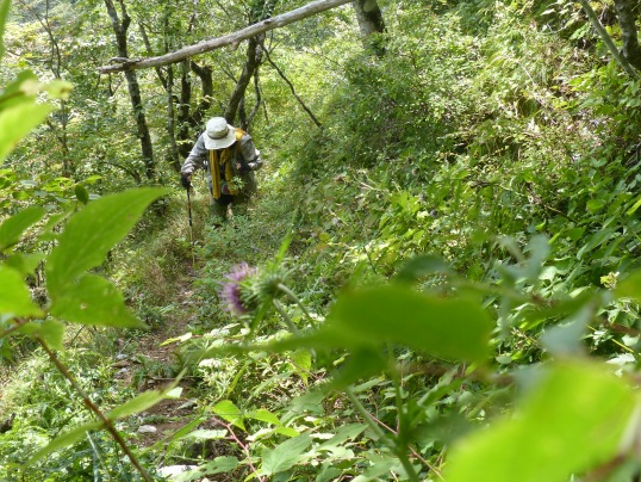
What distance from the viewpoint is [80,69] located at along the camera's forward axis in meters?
8.51

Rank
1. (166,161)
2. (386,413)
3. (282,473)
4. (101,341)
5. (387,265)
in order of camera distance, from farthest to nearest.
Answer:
(166,161), (101,341), (387,265), (386,413), (282,473)

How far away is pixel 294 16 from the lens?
135 inches

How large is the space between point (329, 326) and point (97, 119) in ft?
30.1

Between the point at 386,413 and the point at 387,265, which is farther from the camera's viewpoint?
the point at 387,265

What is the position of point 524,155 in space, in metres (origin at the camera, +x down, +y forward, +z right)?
(-0.58, 4.13, 1.39)

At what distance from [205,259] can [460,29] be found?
4.14 metres

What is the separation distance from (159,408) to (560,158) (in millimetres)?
3024

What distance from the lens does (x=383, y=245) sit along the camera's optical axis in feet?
11.1

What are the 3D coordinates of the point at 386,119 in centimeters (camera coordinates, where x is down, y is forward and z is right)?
(-133, 664, 73)

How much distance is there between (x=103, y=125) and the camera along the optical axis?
8730mm

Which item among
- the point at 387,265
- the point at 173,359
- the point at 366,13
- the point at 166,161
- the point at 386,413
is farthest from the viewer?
the point at 166,161

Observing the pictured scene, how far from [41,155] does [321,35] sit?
7.61m

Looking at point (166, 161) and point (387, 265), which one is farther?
point (166, 161)

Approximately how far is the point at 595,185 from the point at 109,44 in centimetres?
881

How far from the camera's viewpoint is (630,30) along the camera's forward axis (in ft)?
8.13

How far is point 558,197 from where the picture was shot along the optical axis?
3.10 m

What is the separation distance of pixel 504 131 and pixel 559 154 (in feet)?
3.06

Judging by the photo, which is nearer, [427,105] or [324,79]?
[427,105]

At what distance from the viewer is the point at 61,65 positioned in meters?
8.76

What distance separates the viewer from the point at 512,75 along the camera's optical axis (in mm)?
5116

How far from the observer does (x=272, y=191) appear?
27.8 feet

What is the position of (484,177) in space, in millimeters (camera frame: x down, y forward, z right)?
(-426, 4045, 1092)
